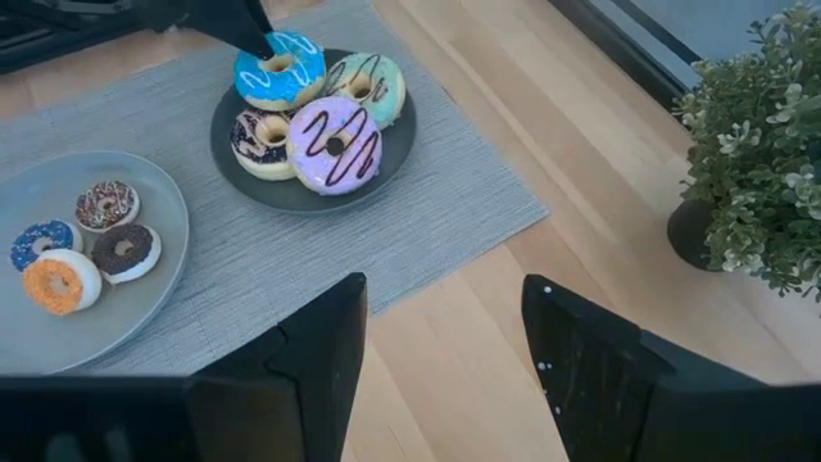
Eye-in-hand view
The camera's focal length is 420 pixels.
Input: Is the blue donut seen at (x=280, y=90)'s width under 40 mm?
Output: no
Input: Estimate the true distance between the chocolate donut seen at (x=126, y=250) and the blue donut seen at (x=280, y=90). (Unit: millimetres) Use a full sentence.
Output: The Euclidean distance from the chocolate donut seen at (x=126, y=250) to the blue donut seen at (x=280, y=90) measures 184 mm.
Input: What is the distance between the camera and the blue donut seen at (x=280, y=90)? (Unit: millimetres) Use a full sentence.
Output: The blue donut seen at (x=280, y=90) sits 367 mm from the camera.
